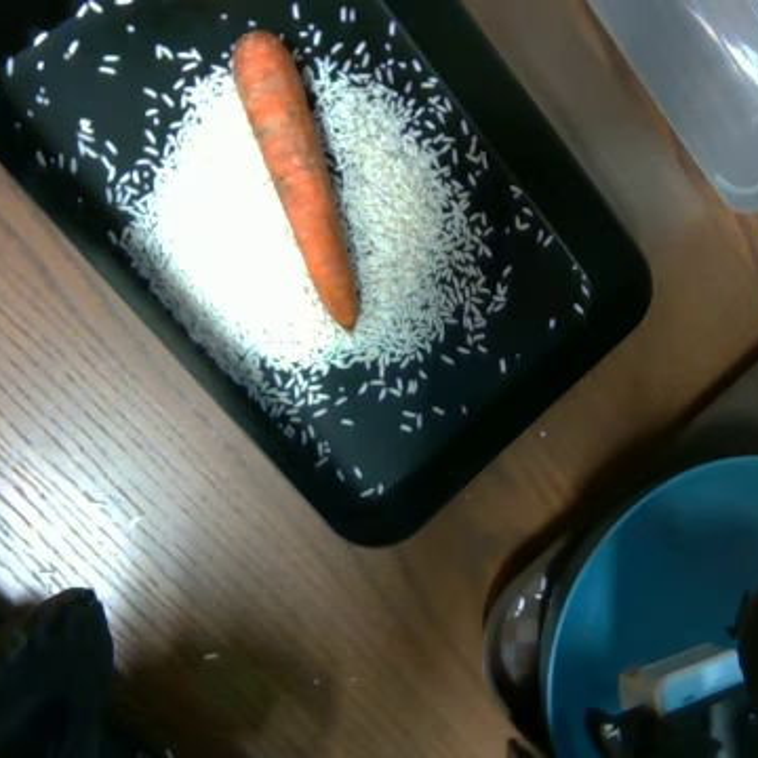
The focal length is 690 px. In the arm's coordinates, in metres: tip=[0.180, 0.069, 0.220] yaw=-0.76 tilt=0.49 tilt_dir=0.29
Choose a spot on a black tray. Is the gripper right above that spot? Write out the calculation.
Black tray: at (590, 272)
Spot straight below the gripper: (289, 437)
Offset right in the image: about 0.148 m
Offset up in the image: about 0.080 m
Image right, in the arm's axes = (cos(yaw), sin(yaw)) = (cos(-0.76), sin(-0.76)) = (0.725, -0.689)
Image up, in the arm's axes = (-sin(yaw), cos(yaw)) = (0.689, 0.725)
Move = offset right * image right + offset up * image up = 0.148 * (0.725, -0.689) + 0.080 * (0.689, 0.725) = (0.162, -0.044) m
New position = tip + move = (0.180, 0.069) + (0.162, -0.044) = (0.342, 0.025) m
Distance to move = sqrt(0.162^2 + (-0.044)^2) = 0.168 m
Lined up (within 0.02 m)? 0.168 >= 0.02, so no
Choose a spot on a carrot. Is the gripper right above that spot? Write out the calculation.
Carrot: at (268, 76)
Spot straight below the gripper: (289, 437)
Offset right in the image: about -0.011 m
Offset up in the image: about 0.152 m
Image right, in the arm's axes = (cos(yaw), sin(yaw)) = (cos(-0.76), sin(-0.76)) = (0.725, -0.689)
Image up, in the arm's axes = (-sin(yaw), cos(yaw)) = (0.689, 0.725)
Move = offset right * image right + offset up * image up = -0.011 * (0.725, -0.689) + 0.152 * (0.689, 0.725) = (0.097, 0.118) m
New position = tip + move = (0.180, 0.069) + (0.097, 0.118) = (0.277, 0.187) m
Distance to move = sqrt(0.097^2 + 0.118^2) = 0.153 m
Lined up (within 0.02 m)? 0.153 >= 0.02, so no
